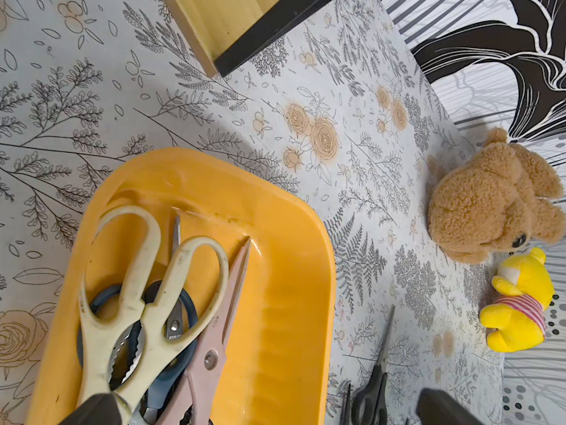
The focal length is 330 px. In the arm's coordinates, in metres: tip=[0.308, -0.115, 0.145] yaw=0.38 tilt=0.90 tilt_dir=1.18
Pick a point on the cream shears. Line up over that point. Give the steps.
Cream shears: at (158, 331)
Going straight down, the gripper lands at: (127, 340)
Gap right in the picture ≈ 0.014 m
Gap up in the picture ≈ 0.003 m
Picture right, in the arm's axes = (cos(yaw), sin(yaw)) = (cos(0.38), sin(0.38)) = (0.929, 0.371)
Picture up, in the arm's axes = (-sin(yaw), cos(yaw)) = (-0.371, 0.929)
Move = gap right * picture right + gap up * picture up = 0.014 * (0.929, 0.371) + 0.003 * (-0.371, 0.929) = (0.012, 0.008) m
New position = tip + move = (0.308, -0.115) + (0.012, 0.008) = (0.320, -0.107) m
Distance to move = sqrt(0.012^2 + 0.008^2) = 0.014 m
Lined up to begin with (within 0.02 m)? 0.014 < 0.02, so yes
